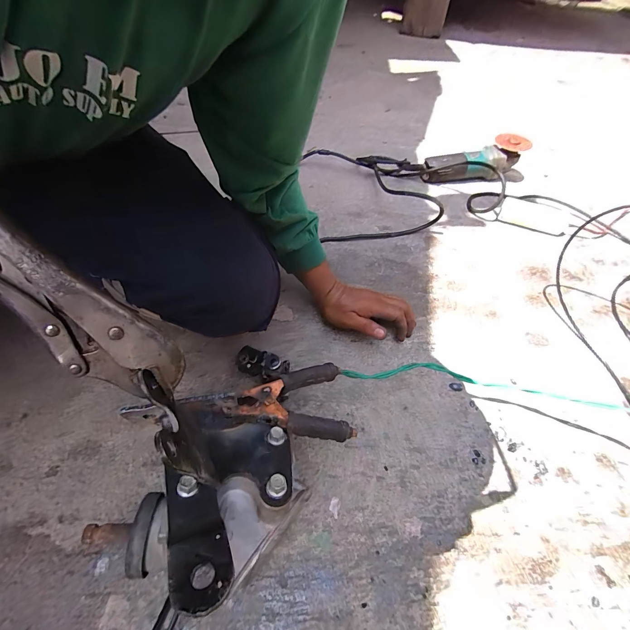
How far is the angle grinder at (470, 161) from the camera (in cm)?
82.3
